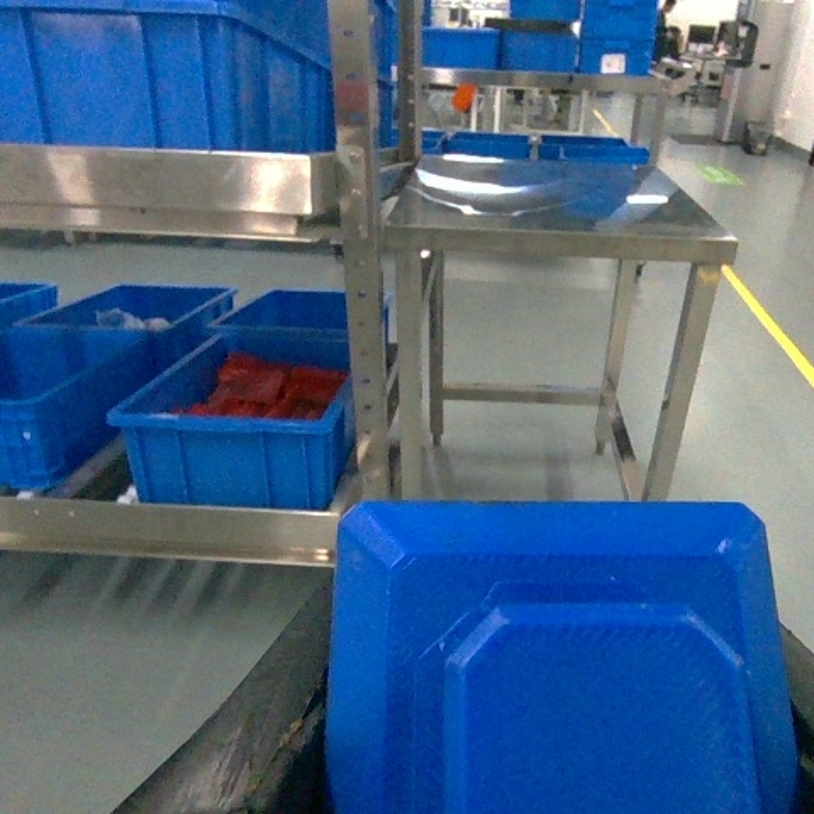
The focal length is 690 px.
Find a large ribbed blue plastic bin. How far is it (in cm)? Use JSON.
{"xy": [538, 657], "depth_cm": 6.2}
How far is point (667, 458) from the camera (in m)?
1.25
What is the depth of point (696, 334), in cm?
112.1
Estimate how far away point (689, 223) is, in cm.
112.2
